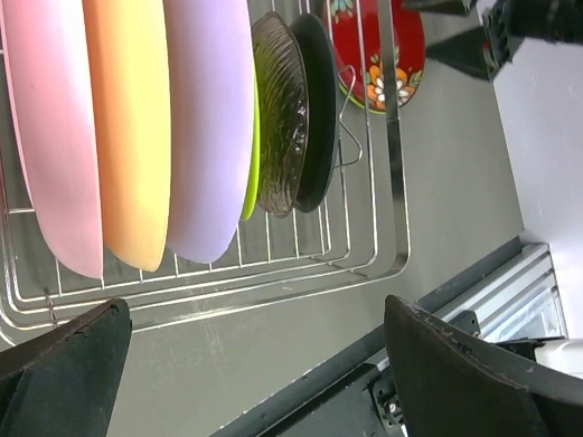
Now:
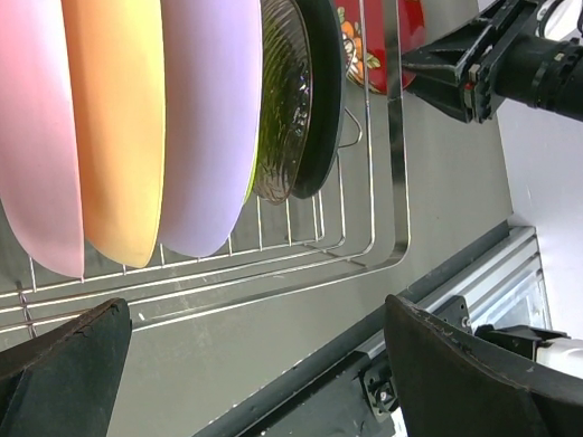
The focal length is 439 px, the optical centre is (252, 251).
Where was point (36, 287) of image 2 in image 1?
[61, 293]
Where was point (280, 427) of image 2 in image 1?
[289, 435]
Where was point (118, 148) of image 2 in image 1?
[132, 159]
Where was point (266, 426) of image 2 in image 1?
[276, 433]
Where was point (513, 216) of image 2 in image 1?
[524, 233]
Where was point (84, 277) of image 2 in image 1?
[105, 284]
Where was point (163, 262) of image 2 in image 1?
[178, 271]
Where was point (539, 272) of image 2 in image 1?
[554, 288]
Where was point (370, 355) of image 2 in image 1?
[380, 368]
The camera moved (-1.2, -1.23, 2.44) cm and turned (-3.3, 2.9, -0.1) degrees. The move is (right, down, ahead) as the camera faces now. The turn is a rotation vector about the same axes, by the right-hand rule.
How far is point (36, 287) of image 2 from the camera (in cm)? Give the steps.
Same point in image 1: (61, 293)
Lens distortion: small
With the camera's turn undone = (61, 293) rotated by (3.3, -2.9, 0.1) degrees = (35, 268)
Shift in y = 268 - 287 = -19 px
Pixels from centre = 268 - 251 = 17 px
Depth = (focal length · move down - pixels from centre · move ahead) / shift = (439 · (-1.23) - 17 · 2.44) / (-19) = (-539.97 - 41.48) / (-19) = -581.45 / (-19) = 30.6 cm
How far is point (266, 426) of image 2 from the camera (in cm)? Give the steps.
Same point in image 1: (276, 433)
Lens distortion: small
With the camera's turn undone = (276, 433) rotated by (3.3, -2.9, 0.1) degrees = (253, 404)
Shift in y = 404 - 426 = -22 px
Pixels from centre = 404 - 251 = 153 px
Depth = (focal length · move down - pixels from centre · move ahead) / shift = (439 · (-1.23) - 153 · 2.44) / (-22) = (-539.97 - 373.32) / (-22) = -913.29 / (-22) = 41.5 cm
